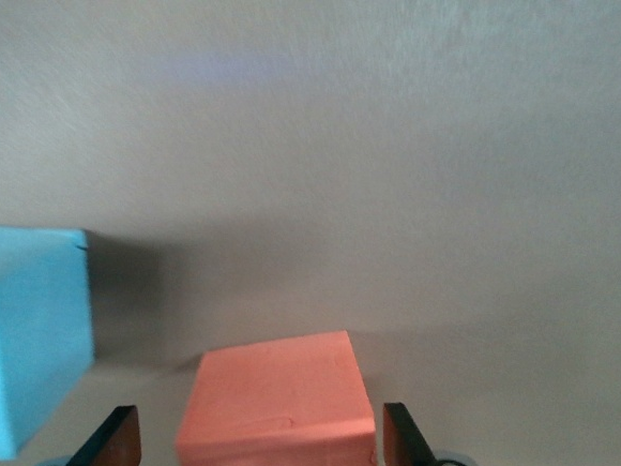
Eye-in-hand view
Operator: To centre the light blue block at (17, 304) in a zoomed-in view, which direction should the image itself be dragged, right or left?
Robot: right
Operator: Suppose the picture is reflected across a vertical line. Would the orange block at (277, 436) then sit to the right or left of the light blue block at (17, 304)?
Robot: left
